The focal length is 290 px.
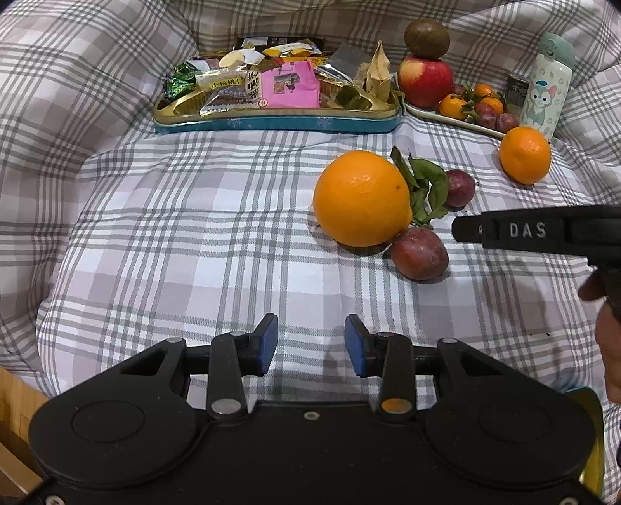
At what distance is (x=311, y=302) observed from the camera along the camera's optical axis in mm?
199

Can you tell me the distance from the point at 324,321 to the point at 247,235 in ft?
0.30

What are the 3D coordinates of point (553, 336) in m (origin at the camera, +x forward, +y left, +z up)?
(0.179, -0.211, -0.073)

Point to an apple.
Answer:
[425, 79]

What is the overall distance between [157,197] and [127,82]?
0.584ft

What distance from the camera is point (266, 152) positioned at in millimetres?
285

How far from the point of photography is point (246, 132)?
0.29 metres

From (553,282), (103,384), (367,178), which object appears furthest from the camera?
(553,282)

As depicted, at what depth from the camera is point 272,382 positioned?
0.545 feet

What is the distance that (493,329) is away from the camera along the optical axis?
187 millimetres

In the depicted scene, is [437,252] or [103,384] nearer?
[103,384]

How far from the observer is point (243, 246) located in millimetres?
219

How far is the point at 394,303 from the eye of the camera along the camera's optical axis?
0.655 ft

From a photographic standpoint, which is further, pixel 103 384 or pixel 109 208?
pixel 109 208

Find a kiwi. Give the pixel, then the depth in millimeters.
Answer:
(427, 34), 257 millimeters

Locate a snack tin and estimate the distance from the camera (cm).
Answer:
(271,122), 28.8 cm

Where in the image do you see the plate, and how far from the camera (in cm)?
(446,120), 31.8 cm

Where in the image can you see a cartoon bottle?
(547,85)

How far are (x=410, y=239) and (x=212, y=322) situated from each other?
0.15m

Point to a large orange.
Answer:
[363, 198]

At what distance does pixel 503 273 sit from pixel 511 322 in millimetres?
45

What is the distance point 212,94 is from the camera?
272 millimetres

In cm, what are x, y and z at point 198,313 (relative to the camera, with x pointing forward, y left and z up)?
(19.1, 8.1, -4.3)
